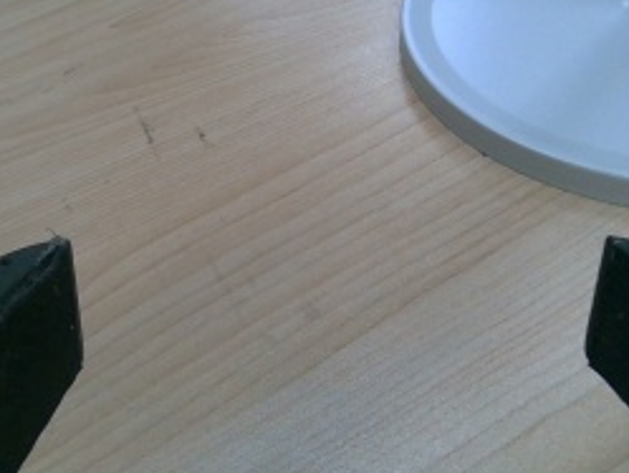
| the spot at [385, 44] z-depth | 10 in. |
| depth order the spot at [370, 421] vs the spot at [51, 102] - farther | The spot at [51, 102]. |
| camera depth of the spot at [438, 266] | 7 in. |
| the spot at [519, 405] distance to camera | 6 in. |
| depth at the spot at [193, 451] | 6 in. |
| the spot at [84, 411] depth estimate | 7 in. |
